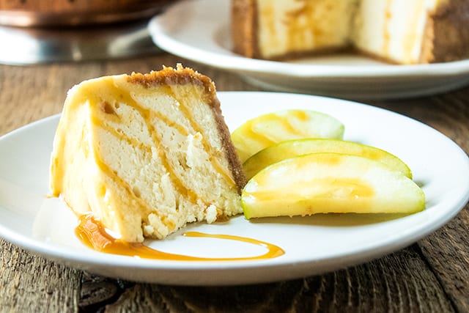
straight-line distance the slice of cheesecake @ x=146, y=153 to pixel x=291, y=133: 7.9 cm
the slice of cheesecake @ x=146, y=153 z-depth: 43.1 cm
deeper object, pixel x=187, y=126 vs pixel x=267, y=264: Pixel x=187, y=126
